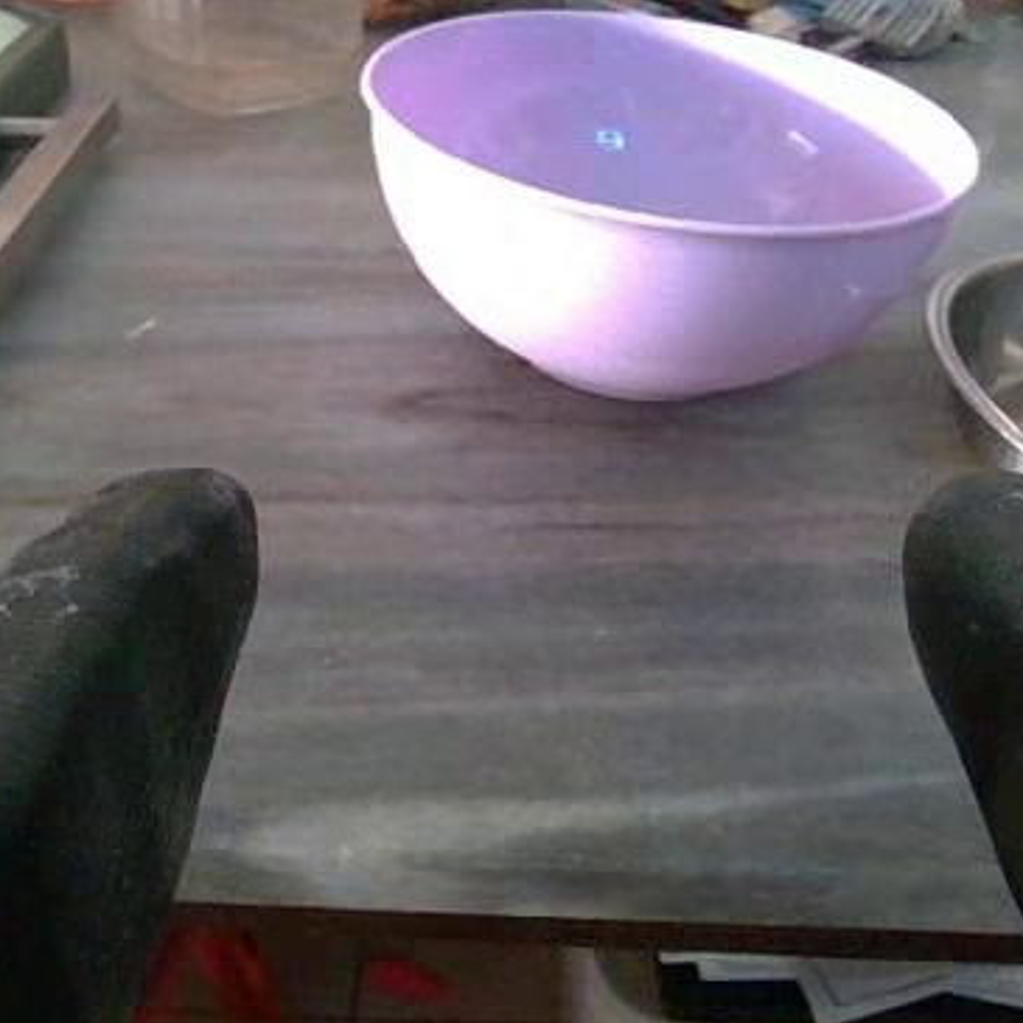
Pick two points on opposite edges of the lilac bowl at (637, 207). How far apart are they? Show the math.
Physical span ~ 11.5 cm
Edge pixels: (378, 175), (937, 245)
Apparent span = sqrt((937 - 378)**2 + (245 - 175)**2) = 563 px
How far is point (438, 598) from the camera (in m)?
0.209
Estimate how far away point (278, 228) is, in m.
0.324
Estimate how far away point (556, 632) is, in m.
0.205
